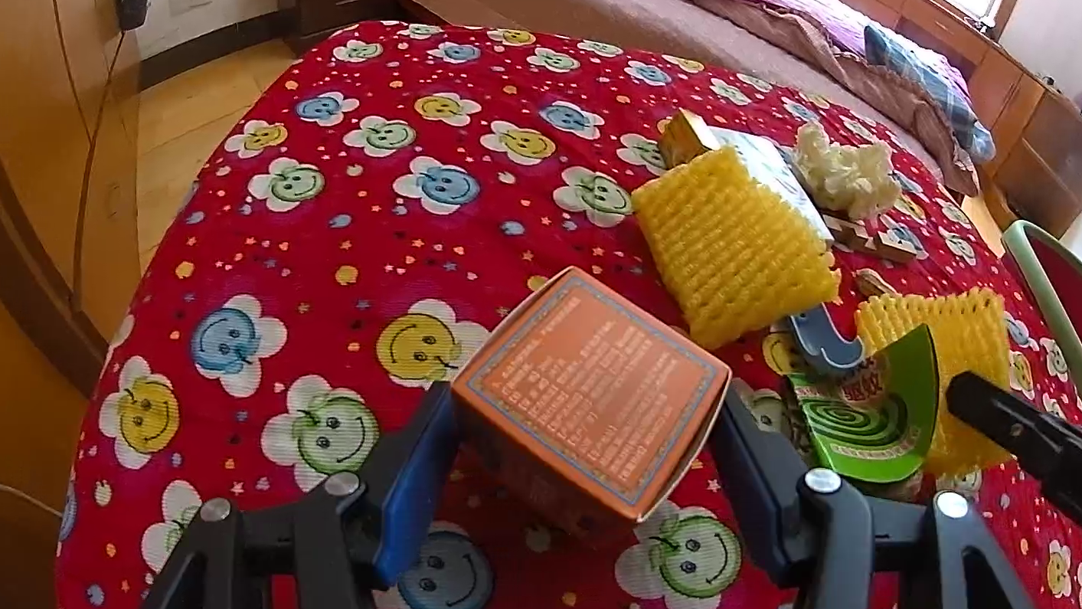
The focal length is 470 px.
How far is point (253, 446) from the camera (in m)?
0.109
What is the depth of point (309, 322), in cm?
14.4
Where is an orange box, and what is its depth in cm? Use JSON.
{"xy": [588, 394], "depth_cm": 9.4}
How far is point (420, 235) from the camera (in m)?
0.182
